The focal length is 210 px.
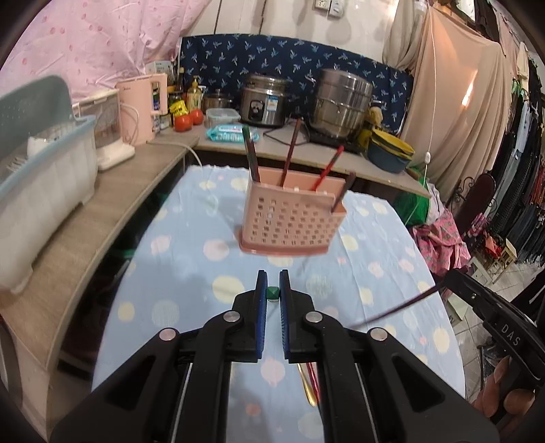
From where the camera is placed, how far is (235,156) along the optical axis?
0.784m

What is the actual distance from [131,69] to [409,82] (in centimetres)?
151.2

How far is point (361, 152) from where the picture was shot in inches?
35.65

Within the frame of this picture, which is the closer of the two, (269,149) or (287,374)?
(287,374)

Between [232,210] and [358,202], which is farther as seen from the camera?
[358,202]

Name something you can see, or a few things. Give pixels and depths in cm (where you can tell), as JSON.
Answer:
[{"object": "green chopstick", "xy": [272, 292], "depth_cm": 11.7}, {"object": "pink perforated utensil holder", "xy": [288, 218], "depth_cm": 34.4}, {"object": "counter", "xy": [112, 204], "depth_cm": 35.2}, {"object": "blue dotted tablecloth", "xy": [191, 258], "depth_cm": 34.8}, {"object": "dish rack", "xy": [44, 163]}]

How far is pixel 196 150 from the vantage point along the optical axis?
0.731 m

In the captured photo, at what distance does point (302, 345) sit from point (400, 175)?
3.434ft

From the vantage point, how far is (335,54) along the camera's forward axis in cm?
87.0

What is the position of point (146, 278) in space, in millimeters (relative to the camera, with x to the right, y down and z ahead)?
(-213, 96, 299)

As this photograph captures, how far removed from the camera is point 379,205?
0.638 metres

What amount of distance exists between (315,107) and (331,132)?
0.142 metres

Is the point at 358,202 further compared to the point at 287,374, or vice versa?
the point at 358,202

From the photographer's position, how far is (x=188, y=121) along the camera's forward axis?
2.542 ft

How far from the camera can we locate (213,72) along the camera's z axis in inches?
39.16

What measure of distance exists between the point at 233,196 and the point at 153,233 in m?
0.215

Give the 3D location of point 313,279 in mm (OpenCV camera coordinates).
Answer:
(73, 106, 367)

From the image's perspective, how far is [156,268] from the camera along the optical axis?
31.7 centimetres
